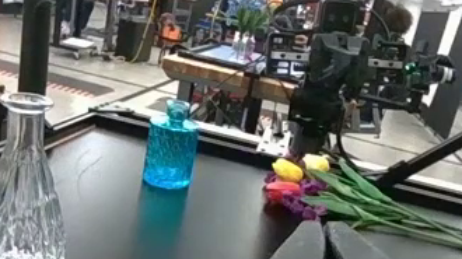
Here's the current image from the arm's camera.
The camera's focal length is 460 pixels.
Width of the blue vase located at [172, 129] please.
Roughly 5.9 cm.
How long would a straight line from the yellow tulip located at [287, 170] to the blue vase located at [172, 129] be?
They're about 17.5 cm apart.
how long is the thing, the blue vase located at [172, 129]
around 11.5 cm
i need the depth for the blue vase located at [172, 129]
Roughly 57.7 cm from the viewpoint.
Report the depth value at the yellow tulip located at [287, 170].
Looks like 65.8 cm.
